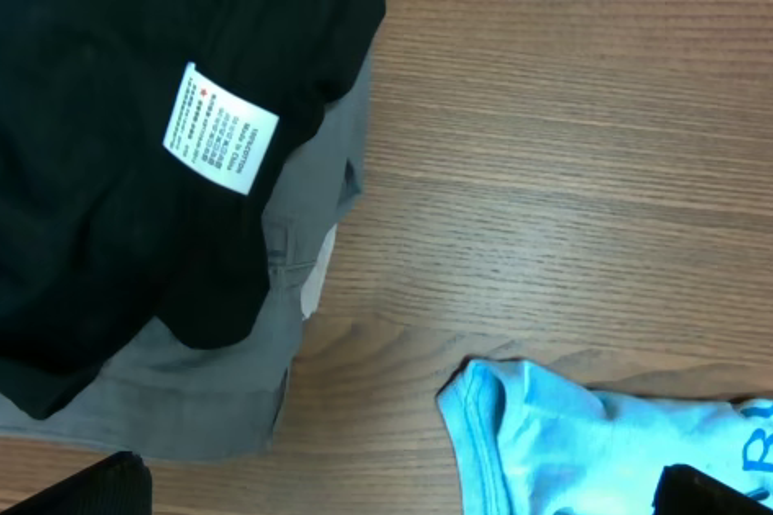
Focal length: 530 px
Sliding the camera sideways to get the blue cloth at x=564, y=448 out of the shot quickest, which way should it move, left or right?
left

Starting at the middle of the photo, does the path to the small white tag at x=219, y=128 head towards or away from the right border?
away from

